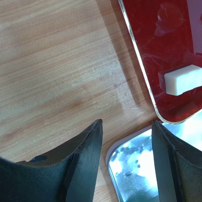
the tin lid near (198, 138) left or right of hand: Right.
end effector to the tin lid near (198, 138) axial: 1.2in.
